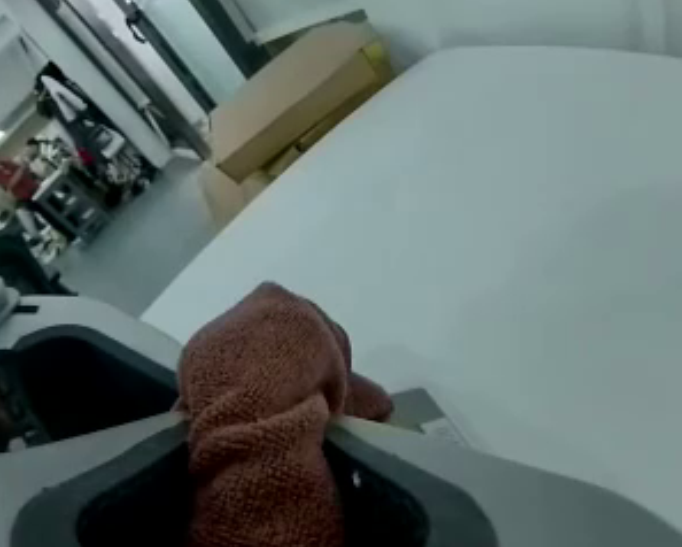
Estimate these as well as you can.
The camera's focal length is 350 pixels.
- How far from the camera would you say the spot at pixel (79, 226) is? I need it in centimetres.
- About 296.2 cm
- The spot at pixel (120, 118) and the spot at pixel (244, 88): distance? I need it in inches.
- About 127.9 in
